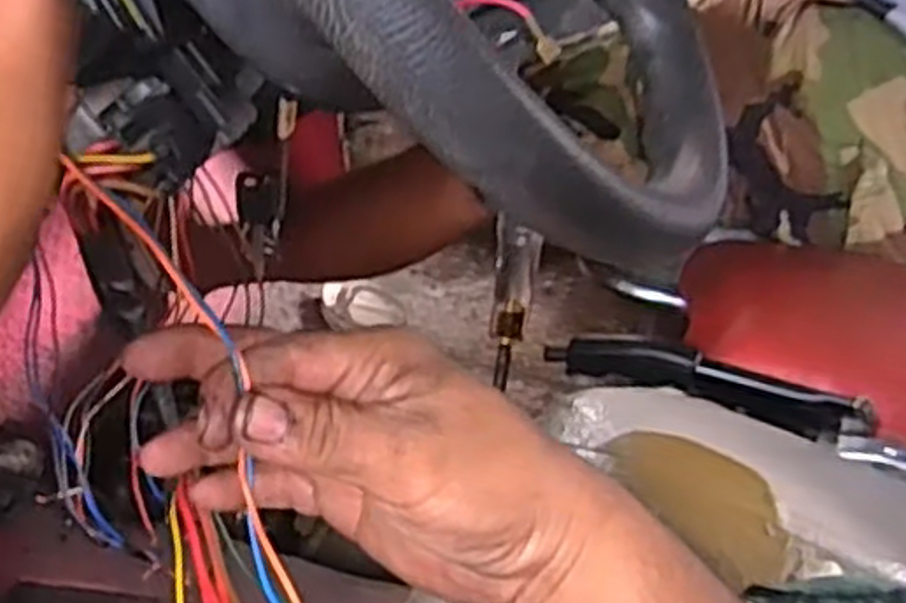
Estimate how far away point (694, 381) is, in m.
0.705
